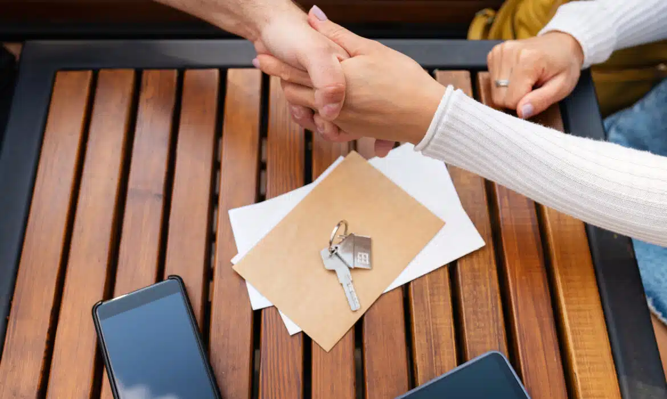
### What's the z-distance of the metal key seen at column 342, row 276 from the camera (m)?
0.53 m

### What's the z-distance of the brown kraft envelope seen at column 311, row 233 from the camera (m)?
0.55 m

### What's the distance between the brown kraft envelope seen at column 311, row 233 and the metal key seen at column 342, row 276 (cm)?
5 cm

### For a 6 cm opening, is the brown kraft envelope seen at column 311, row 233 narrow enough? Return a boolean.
False

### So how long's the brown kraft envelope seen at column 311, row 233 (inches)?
6 in

